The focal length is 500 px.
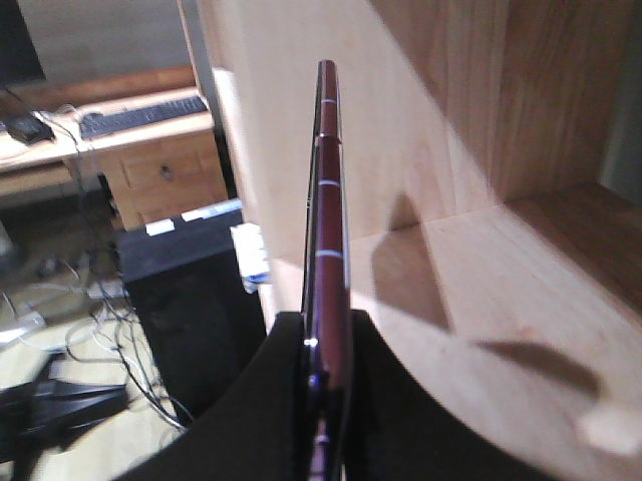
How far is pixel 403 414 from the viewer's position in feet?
0.24

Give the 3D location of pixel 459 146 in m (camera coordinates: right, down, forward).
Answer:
(0.105, -0.061, 0.384)

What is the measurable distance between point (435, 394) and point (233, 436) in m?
0.23

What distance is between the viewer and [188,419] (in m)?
1.55

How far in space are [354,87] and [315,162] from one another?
0.21 meters

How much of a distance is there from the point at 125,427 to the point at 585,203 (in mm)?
1584

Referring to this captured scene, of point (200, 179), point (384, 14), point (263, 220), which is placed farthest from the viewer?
point (200, 179)

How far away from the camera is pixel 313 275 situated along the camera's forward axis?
101mm

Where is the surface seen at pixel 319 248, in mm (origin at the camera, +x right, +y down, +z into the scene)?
(-1, 5, 106)

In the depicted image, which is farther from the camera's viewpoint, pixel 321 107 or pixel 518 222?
pixel 518 222

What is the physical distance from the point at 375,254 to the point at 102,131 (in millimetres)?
1605

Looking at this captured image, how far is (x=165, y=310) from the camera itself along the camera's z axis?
4.395ft

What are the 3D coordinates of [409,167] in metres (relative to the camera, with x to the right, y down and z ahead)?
(0.066, -0.044, 0.379)

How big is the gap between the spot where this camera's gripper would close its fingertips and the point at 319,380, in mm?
37

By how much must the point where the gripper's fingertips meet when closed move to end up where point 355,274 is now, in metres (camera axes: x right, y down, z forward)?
(0.024, 0.006, 0.248)

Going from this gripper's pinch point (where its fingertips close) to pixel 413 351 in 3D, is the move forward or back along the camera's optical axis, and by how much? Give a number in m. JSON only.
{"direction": "forward", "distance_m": 0.182}

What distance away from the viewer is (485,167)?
0.40 metres

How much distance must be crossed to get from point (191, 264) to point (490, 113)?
104.9cm

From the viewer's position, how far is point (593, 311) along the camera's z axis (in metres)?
0.32

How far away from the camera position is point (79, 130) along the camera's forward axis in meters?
1.75

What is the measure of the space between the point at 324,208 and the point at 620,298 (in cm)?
29.1

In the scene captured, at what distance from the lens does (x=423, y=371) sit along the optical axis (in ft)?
0.95

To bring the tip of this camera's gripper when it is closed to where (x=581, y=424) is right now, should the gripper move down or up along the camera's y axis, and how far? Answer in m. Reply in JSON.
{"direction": "down", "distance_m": 0.071}

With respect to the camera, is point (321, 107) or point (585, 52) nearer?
point (321, 107)

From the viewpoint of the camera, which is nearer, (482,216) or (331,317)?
(331,317)

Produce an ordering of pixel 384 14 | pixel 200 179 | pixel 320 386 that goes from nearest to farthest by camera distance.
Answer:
pixel 320 386
pixel 384 14
pixel 200 179

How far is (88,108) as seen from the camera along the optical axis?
6.553ft
